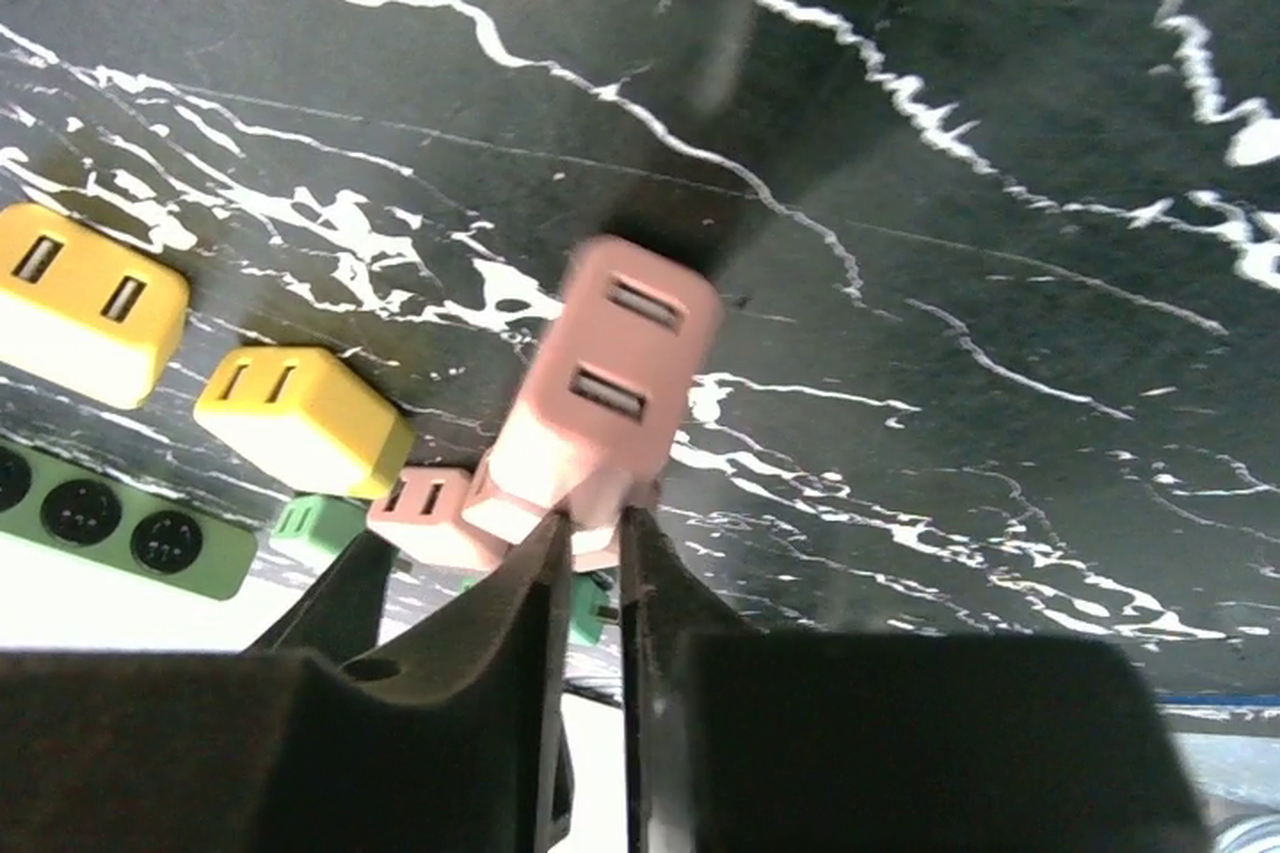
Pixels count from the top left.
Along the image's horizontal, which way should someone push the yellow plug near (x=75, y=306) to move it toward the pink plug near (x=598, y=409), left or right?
right
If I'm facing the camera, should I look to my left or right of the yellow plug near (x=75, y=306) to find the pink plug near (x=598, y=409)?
left
